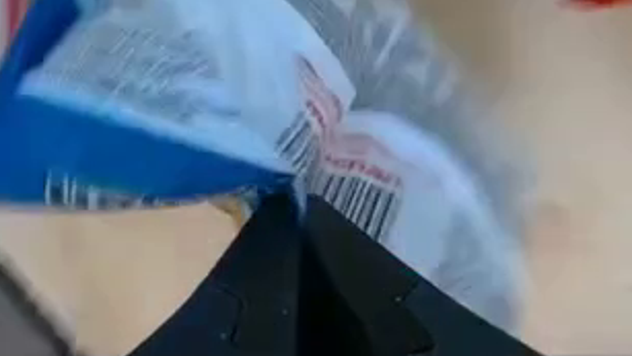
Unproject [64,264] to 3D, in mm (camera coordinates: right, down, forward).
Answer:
(-127, 44, 330)

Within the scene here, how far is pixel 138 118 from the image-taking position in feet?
0.306

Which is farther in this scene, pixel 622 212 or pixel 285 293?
pixel 622 212

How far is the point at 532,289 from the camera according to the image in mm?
278

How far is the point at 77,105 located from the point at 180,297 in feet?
0.814

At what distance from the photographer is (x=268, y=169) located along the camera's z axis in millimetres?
100

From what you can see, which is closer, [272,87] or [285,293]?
[285,293]

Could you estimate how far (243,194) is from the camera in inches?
4.01

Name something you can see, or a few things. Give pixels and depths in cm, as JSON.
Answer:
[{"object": "blue noodle packet", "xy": [198, 85], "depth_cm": 9.8}]

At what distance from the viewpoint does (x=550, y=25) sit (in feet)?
0.685

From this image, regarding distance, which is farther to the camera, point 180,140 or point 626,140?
point 626,140

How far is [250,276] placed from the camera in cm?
7.6

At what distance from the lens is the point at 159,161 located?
0.094 metres

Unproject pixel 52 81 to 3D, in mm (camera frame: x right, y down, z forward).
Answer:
(-38, -14, 91)

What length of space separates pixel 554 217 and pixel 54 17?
205 millimetres

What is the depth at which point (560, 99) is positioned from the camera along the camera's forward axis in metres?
0.224

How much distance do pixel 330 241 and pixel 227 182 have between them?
1.9 cm

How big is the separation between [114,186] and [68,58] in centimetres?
2.0
